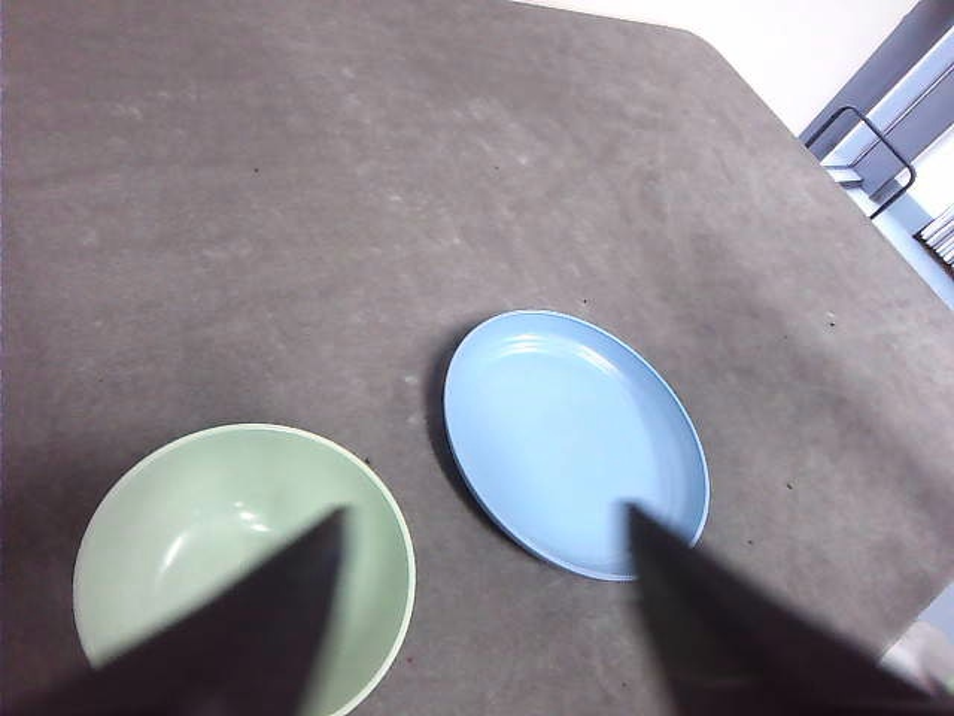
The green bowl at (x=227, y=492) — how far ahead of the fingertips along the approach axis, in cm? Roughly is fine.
The approach depth from the fingertips to the green bowl is about 19cm.
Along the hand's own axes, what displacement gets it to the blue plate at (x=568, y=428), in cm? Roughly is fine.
In the gripper's frame, the offset from the fingertips to the blue plate at (x=568, y=428) is 5cm right, 14cm down and 32cm forward.
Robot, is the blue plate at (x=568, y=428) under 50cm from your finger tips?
yes
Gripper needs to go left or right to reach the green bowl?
Measured against the claw, the green bowl lies left.
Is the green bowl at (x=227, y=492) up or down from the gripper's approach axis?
For pointing at the green bowl at (x=227, y=492), the required vertical shift in the tool frame is down.
